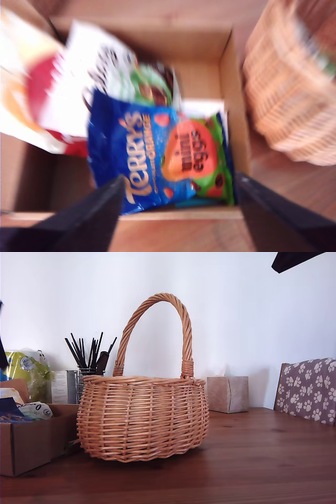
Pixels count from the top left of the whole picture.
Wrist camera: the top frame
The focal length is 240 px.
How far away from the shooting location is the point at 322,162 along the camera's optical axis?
244mm

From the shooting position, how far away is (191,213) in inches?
7.72

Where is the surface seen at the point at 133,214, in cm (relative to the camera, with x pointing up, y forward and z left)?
(-7.1, 19.7, 3.1)

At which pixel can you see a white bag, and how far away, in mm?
(90, 73), 222 mm

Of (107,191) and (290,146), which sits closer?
(107,191)

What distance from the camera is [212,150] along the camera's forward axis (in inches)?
9.58

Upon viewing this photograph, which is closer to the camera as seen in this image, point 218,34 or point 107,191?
point 107,191

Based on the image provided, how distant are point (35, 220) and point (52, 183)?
4.7cm

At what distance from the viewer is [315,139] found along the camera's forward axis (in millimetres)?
216

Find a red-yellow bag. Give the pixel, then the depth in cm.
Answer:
(31, 94), 20.1 cm

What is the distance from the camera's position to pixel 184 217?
0.20 metres

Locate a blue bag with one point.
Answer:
(142, 158)

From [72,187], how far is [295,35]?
25.6 cm

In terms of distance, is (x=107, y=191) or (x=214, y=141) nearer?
(x=107, y=191)

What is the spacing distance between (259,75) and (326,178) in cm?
15.0

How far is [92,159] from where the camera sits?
188 millimetres

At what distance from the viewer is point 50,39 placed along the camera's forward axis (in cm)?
23.0

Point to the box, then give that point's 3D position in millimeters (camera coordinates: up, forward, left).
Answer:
[231,105], at (27, 267, -67)

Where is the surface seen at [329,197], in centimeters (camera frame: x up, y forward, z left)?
(-7.7, 26.7, -17.6)

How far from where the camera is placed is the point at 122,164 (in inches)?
8.02

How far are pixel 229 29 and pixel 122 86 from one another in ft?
0.43
